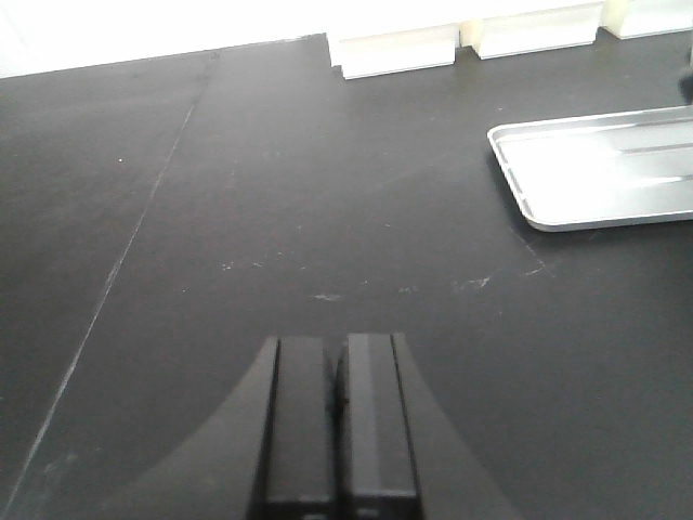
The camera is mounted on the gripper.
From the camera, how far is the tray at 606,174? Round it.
38 centimetres.
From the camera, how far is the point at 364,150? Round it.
47 centimetres.
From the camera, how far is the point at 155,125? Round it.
60 centimetres.
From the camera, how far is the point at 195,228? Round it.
41 centimetres.
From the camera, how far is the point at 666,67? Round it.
51 centimetres.
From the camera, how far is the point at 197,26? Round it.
76 centimetres.
